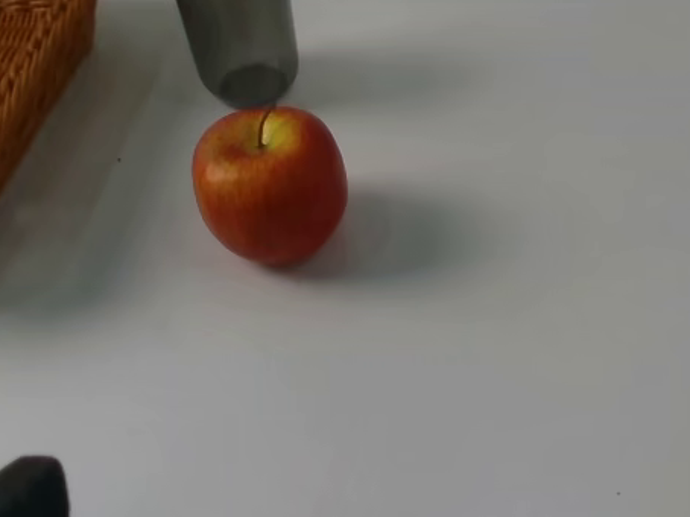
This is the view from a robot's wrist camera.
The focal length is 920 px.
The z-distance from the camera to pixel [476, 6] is 0.635 m.
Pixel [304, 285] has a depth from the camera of 0.488 m.
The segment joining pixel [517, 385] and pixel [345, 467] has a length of 0.090 m.
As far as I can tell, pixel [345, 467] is 0.418 m from the camera.
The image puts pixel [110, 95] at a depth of 0.603 m.
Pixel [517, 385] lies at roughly 0.437 m from the camera.
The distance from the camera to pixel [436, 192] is 0.524 m.
